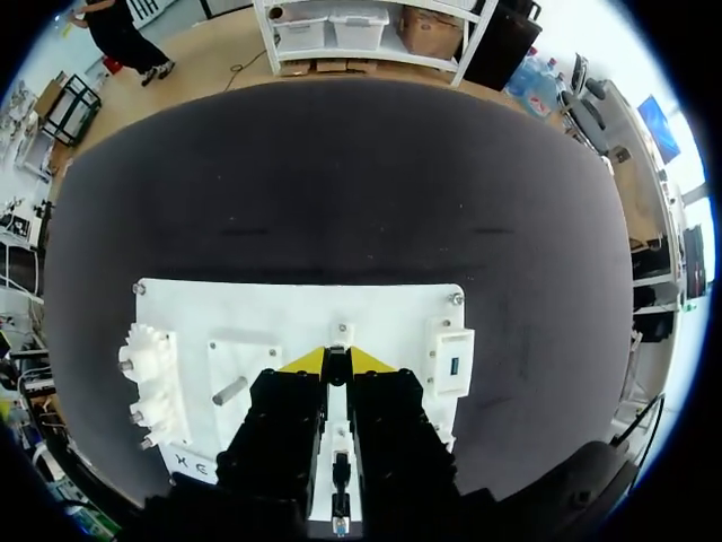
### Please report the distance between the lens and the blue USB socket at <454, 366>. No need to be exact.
The camera is separated from the blue USB socket at <454, 366> by 14 cm.

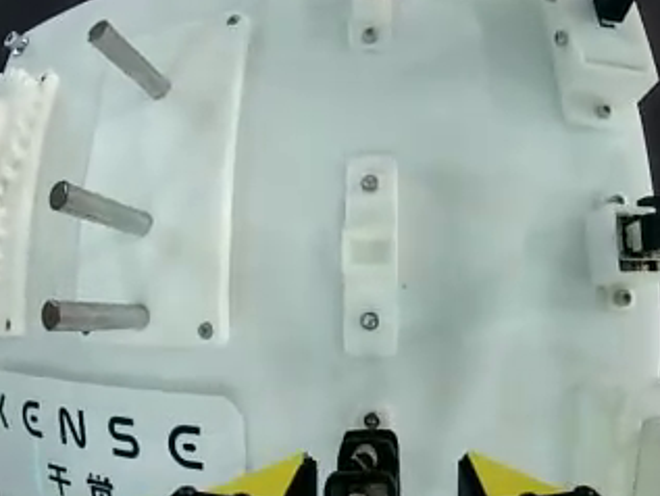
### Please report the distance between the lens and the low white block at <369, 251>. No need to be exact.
The camera is separated from the low white block at <369, 251> by 13 cm.

